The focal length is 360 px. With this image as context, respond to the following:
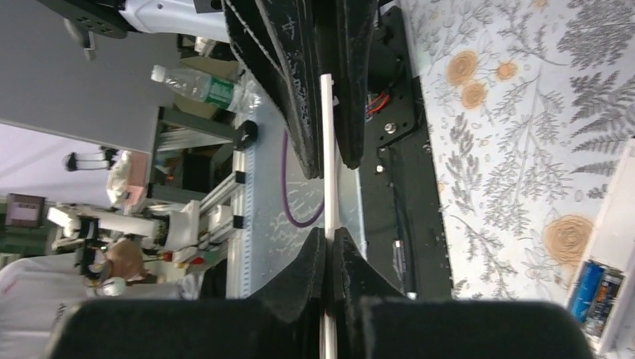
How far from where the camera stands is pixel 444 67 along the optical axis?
417 mm

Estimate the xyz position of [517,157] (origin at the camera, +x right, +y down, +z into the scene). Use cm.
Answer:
(18.5, -2.0, 32.3)

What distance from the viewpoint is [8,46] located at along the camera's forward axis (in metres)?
1.754

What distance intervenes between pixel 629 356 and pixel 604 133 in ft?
0.531

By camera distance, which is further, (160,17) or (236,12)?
(160,17)

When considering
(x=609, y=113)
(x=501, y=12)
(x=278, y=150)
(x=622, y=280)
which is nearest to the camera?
(x=622, y=280)

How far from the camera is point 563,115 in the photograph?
0.975 feet

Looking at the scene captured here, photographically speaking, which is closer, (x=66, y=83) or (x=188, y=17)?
(x=188, y=17)

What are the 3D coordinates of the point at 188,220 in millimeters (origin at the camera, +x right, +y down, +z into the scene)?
(-363, 117, 1021)

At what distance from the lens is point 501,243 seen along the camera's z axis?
31.9 cm

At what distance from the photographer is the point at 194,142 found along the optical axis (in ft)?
8.261

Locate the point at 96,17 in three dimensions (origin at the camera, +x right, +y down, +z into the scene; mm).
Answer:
(-238, -175, 398)

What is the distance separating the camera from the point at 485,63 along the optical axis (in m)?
0.372

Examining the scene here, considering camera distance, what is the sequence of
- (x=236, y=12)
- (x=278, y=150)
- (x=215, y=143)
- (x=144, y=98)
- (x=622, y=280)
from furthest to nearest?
(x=215, y=143) → (x=144, y=98) → (x=278, y=150) → (x=622, y=280) → (x=236, y=12)

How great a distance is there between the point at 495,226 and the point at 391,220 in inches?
5.18

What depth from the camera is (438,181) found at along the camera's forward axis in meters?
0.391

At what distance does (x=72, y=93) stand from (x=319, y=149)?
224.6cm

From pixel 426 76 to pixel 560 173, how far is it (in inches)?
8.08

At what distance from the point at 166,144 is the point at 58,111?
0.640m

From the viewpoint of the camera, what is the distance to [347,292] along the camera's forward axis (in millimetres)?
78

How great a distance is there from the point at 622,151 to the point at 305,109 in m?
0.245

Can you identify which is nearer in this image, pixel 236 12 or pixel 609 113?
pixel 236 12

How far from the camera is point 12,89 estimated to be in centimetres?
178.5
